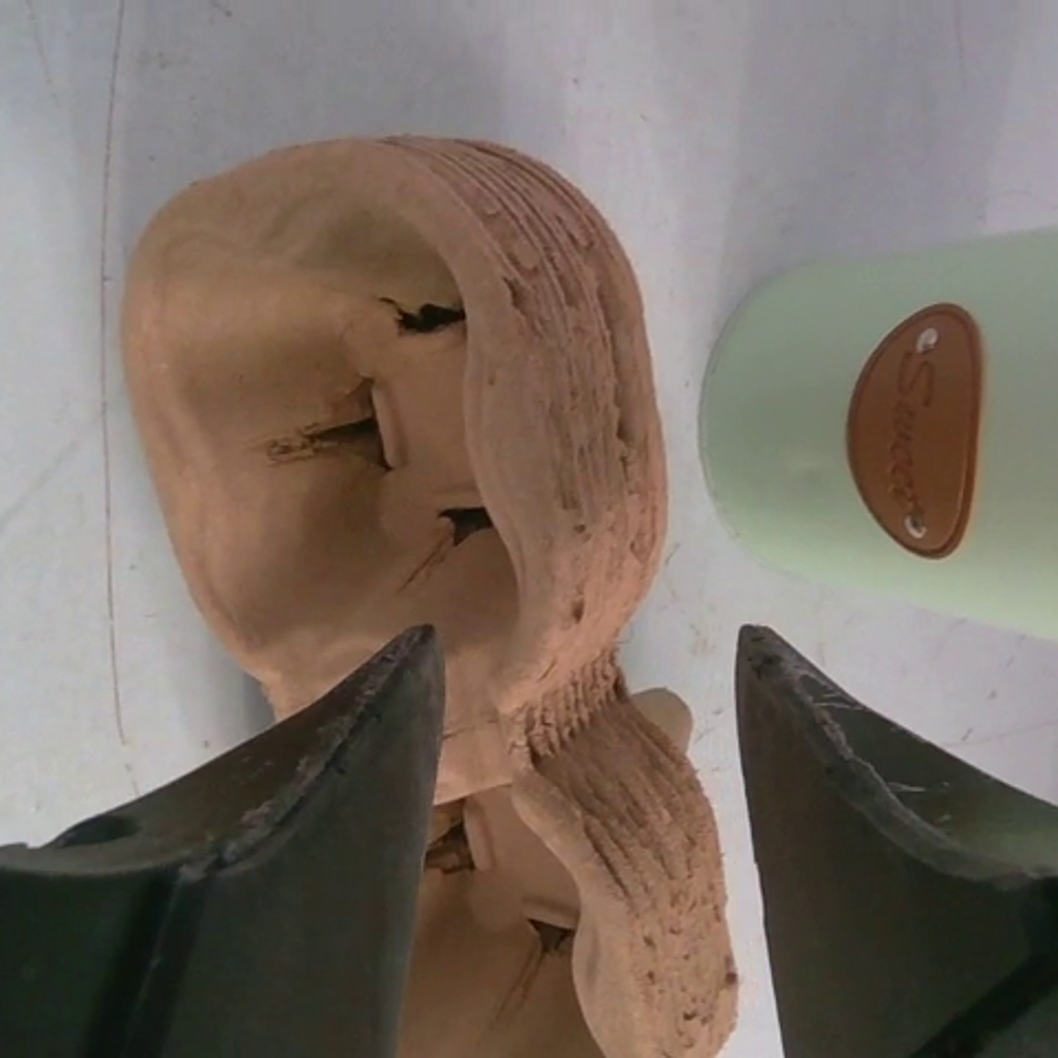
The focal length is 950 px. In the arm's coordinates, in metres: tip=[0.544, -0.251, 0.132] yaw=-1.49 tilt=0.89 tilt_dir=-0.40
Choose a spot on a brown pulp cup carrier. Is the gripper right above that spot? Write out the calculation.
Brown pulp cup carrier: at (382, 336)
Where the gripper would land: (566, 637)
Offset right in the image ≈ -0.012 m
Offset up in the image ≈ 0.052 m
Image right, in the arm's axes = (cos(yaw), sin(yaw)) = (cos(-1.49), sin(-1.49)) = (0.081, -0.997)
Image up, in the arm's axes = (-sin(yaw), cos(yaw)) = (0.997, 0.081)
Move = offset right × image right + offset up × image up = -0.012 × (0.081, -0.997) + 0.052 × (0.997, 0.081) = (0.051, 0.016) m
Target = tip + move = (0.544, -0.251) + (0.051, 0.016) = (0.595, -0.235) m
Length of the move = √(0.051² + 0.016²) = 0.053 m
Lined up (within 0.02 m)? 0.053 ≥ 0.02, so no
